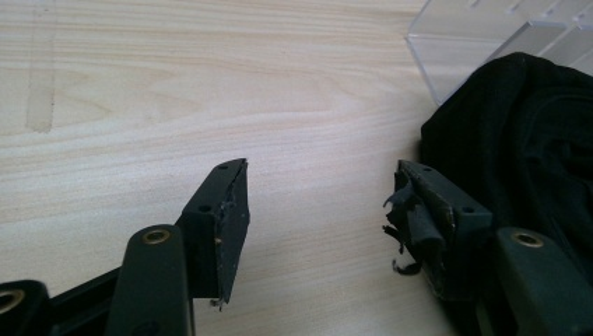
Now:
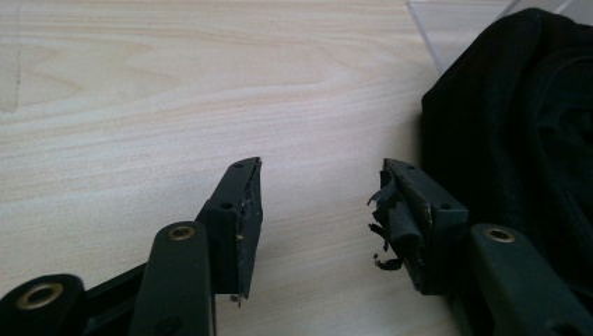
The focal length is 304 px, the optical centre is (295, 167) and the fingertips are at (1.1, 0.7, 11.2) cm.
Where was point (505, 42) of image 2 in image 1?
[496, 83]
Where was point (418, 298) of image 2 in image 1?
[421, 313]
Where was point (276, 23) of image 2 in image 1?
[287, 53]
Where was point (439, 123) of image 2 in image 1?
[438, 151]
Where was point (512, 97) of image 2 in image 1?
[503, 131]
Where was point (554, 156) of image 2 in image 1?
[540, 184]
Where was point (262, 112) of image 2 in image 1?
[275, 137]
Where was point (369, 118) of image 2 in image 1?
[373, 144]
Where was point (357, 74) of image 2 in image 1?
[361, 103]
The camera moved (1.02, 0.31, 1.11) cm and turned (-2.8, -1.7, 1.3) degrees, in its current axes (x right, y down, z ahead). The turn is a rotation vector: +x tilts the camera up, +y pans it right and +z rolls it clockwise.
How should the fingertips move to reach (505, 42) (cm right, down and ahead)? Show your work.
Match in image 1: (496, 83)
Lens distortion: small
Without the rotation = (496, 83) rotated by (2.8, 1.7, -1.3) degrees = (510, 60)
Disparity in y = 60 − 42 = 18 px
Pixels from centre = 60 − 167 = -107 px
Depth = (focal length × move down − pixels from centre × move ahead) / disparity = (304 × 0.31 − (-107) × 1.11) / 18 = (94.24 − (-118.77)) / 18 = 213.01 / 18 = 11.8 cm
Right of the camera ≈ 8.3 cm
Down from the camera ≈ -4.9 cm
Offset = (right, down, depth) − fingertips = (8.3, -4.9, 11.8) − (1.1, 0.7, 11.2) = (7.2, -5.6, 0.6) cm
Would closing now pinch that exact spot? no
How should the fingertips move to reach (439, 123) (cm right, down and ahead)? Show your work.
Match in image 1: (438, 151)
Lens distortion: small
Without the rotation = (438, 151) rotated by (2.8, 1.7, -1.3) degrees = (449, 132)
Disparity in x = 449 − 439 = 10 px
Pixels from centre = 449 − 295 = 154 px
Depth = (focal length × move right − pixels from centre × move ahead) / disparity = (304 × 1.02 − 154 × 1.11) / 10 = (310.08 − 170.94) / 10 = 139.14 / 10 = 13.9 cm
Right of the camera = (x − centre x) × depth / focal length = (439 − 295) × 13.9 / 304 = 6.6 cm
Down from the camera = (y − centre y) × depth / focal length = (123 − 167) × 13.9 / 304 = -2.0 cm
Offset = (right, down, depth) − fingertips = (6.6, -2.0, 13.9) − (1.1, 0.7, 11.2) = (5.5, -2.7, 2.7) cm
Would closing now pinch that exact spot? no
